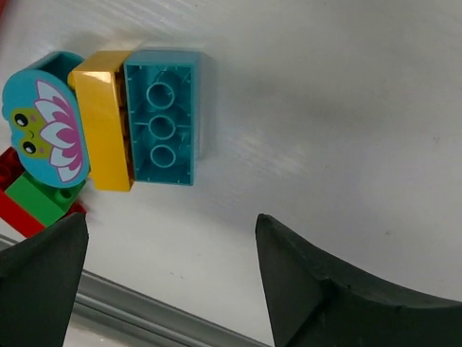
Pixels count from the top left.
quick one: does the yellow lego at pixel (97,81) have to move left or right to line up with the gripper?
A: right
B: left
A
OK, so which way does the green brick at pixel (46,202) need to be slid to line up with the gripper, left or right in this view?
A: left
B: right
B
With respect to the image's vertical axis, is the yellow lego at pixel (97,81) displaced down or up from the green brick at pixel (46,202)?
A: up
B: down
A
